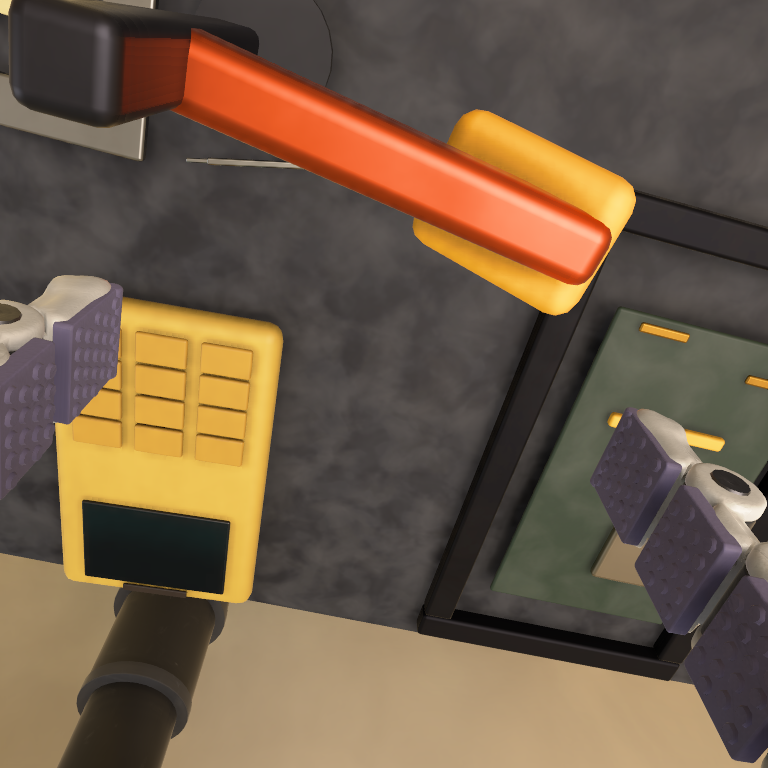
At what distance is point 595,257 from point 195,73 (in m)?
0.158

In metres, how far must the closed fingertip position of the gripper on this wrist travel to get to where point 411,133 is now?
0.123

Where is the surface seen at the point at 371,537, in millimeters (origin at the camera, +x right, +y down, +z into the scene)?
(-12, 147, 619)

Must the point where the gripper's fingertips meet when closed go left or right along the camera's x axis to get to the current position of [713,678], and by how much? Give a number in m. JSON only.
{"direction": "right", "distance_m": 0.056}

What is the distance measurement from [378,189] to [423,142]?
0.023 metres

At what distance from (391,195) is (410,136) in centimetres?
2.1

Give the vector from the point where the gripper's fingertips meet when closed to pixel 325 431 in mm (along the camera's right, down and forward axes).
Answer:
(-49, 40, 414)

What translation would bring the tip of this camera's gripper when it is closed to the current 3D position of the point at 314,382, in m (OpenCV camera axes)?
(-0.056, -0.003, 0.391)

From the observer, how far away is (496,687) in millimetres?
1337

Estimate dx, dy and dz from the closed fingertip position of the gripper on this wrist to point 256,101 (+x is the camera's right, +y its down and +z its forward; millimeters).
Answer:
(-42, -98, 72)

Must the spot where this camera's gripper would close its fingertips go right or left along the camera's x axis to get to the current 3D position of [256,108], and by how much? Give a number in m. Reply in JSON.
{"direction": "left", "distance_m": 0.042}

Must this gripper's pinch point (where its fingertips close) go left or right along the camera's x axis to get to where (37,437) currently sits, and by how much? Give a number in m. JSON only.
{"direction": "left", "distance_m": 0.058}

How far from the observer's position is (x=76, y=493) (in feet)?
1.851

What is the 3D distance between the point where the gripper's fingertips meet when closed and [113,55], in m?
0.106

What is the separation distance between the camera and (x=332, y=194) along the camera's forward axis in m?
0.469

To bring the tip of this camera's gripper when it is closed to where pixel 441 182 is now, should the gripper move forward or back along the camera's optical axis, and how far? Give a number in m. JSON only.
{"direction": "forward", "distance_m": 0.084}

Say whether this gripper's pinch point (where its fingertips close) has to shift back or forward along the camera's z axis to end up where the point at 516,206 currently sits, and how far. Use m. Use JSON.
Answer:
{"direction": "forward", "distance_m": 0.088}

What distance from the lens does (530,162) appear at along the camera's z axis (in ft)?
0.820

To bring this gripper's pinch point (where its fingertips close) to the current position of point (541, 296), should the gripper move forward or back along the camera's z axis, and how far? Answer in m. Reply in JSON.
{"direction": "forward", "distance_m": 0.112}

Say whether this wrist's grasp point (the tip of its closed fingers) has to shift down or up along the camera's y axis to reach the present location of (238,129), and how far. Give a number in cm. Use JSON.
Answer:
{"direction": "up", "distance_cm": 9.1}
